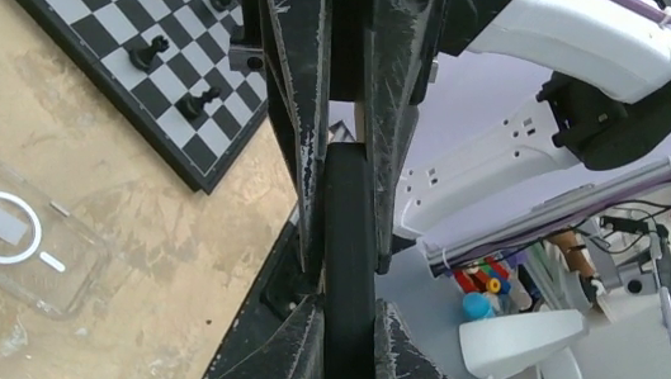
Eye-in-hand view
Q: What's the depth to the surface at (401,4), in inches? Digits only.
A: 6.2
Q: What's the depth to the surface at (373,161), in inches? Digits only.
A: 6.2
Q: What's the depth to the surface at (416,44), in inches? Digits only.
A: 6.3
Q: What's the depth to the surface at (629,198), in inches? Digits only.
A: 31.6
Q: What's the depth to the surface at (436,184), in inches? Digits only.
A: 21.3
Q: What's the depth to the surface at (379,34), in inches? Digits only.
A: 6.2
